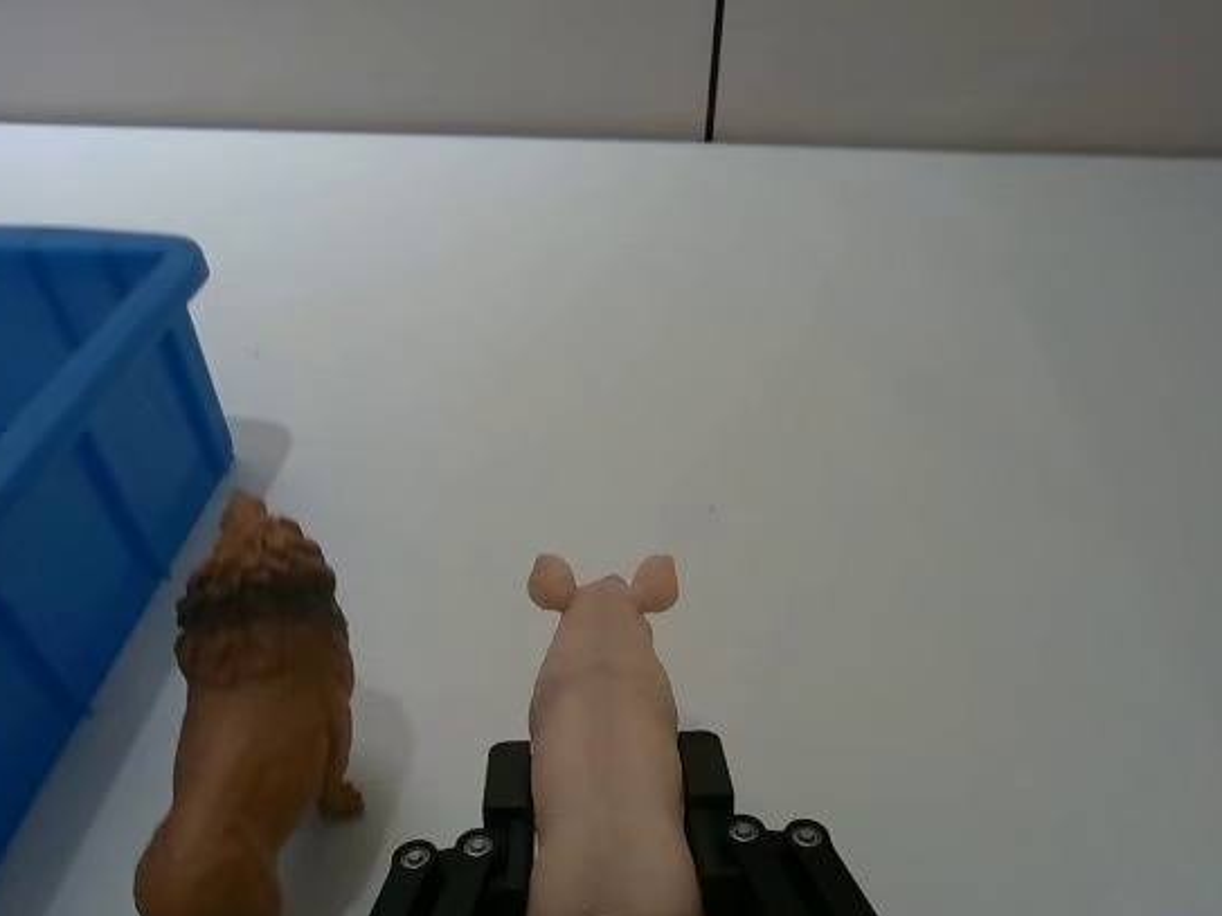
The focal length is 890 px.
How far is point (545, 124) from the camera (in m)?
0.482
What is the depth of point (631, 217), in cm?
41.2
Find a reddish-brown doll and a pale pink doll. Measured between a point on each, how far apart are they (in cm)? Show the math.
Reddish-brown doll: pixel (262, 746), depth ≈ 16.1 cm
Pale pink doll: pixel (604, 730), depth ≈ 15.6 cm
Offset in the image plane ≈ 6.2 cm
Depth offset = 16.1 - 15.6 = 0.5 cm
Distance = √(offset in the image plane² + depth offset²) = √(6.2² + 0.5²) = 6.2 cm
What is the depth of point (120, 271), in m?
0.254
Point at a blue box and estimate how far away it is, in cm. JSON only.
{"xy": [21, 498], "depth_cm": 18.9}
